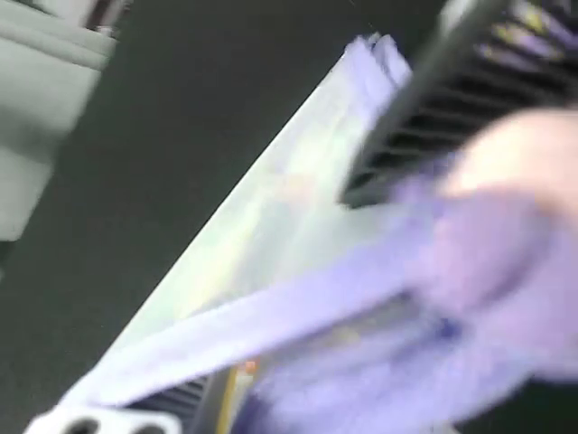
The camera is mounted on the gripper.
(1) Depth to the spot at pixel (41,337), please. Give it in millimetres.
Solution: 440 mm
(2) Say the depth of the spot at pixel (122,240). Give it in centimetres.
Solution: 41.9 cm
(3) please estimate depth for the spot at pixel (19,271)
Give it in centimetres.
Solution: 48.8 cm
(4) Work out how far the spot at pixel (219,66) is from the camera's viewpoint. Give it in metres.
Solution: 0.412 m
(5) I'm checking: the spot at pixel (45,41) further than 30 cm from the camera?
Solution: yep
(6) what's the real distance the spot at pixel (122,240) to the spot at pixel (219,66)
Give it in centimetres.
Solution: 20.0 cm
